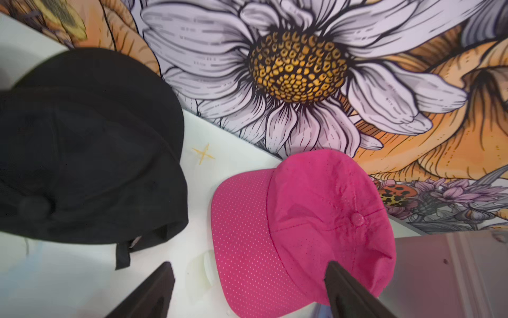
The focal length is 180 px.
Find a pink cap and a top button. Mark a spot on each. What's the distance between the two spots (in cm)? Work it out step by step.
Pink cap: at (299, 215), depth ≈ 22.9 cm
Top button: at (357, 217), depth ≈ 22.3 cm
Offset across the image ≈ 7.2 cm
Depth offset = 22.9 - 22.3 = 0.6 cm
Straight-line distance = sqrt(offset across the image^2 + depth offset^2) = sqrt(7.2^2 + 0.6^2) = 7.2 cm
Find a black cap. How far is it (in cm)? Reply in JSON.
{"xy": [94, 186], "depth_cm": 13.6}
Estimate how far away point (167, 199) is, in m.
0.159
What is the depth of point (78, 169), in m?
0.133
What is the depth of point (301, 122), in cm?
24.5
